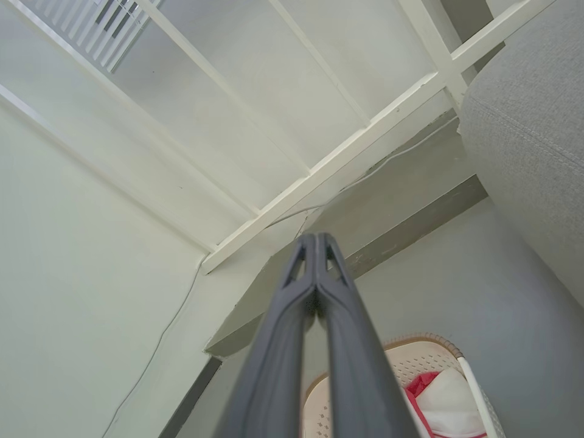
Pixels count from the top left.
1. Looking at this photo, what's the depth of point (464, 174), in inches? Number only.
25.4
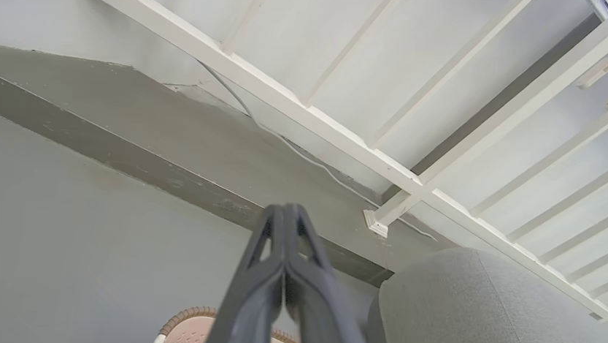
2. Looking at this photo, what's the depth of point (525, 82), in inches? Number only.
42.8
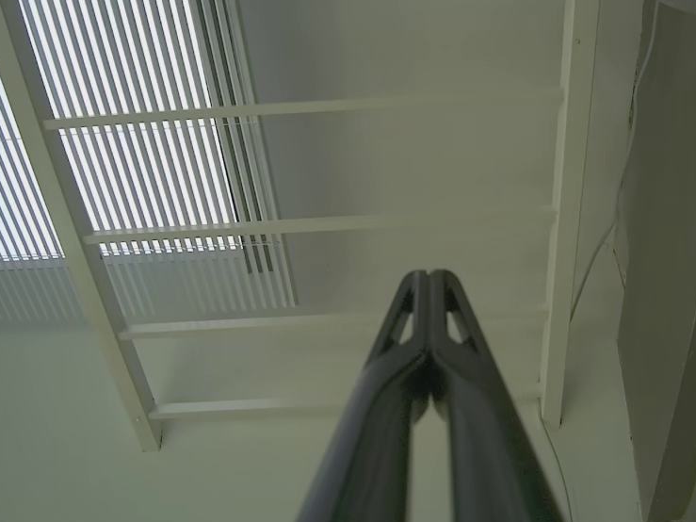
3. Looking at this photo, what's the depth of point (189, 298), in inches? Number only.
43.7
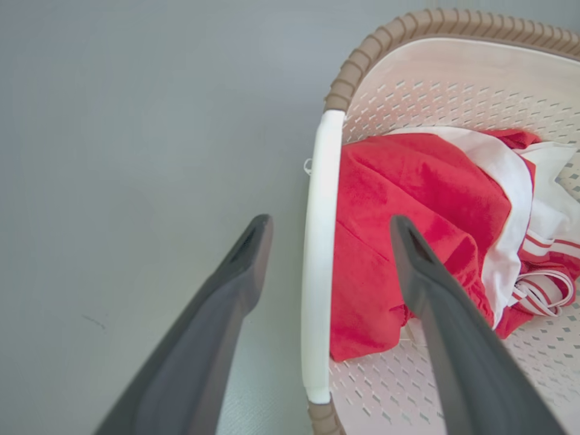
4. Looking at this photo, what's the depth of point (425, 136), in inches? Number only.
7.9
